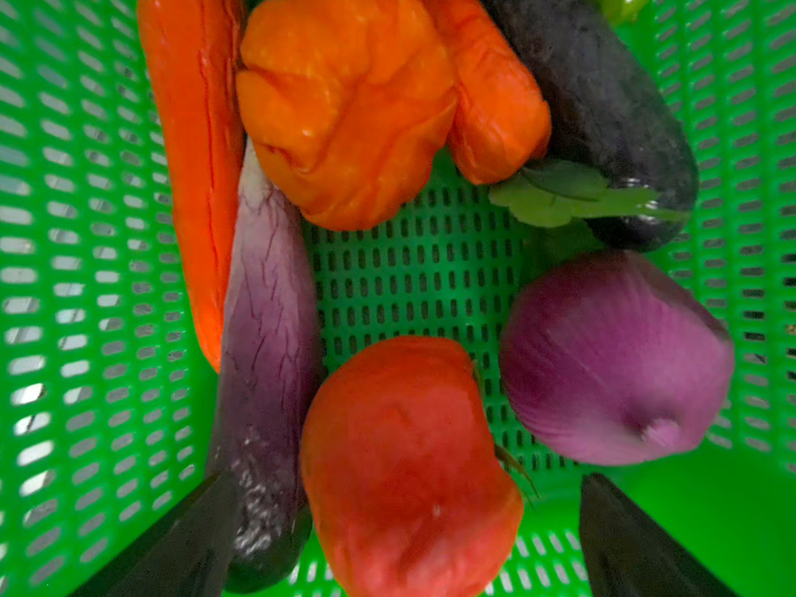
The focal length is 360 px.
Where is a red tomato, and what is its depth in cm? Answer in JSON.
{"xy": [396, 425], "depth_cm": 9.9}
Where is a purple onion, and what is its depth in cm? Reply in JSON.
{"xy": [614, 359], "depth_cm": 10.6}
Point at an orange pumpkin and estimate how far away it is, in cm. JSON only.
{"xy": [341, 102], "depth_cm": 10.0}
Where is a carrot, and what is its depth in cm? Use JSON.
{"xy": [192, 146], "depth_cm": 12.7}
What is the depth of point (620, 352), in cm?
10.6
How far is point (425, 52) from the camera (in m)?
0.105
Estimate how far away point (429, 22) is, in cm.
10.5
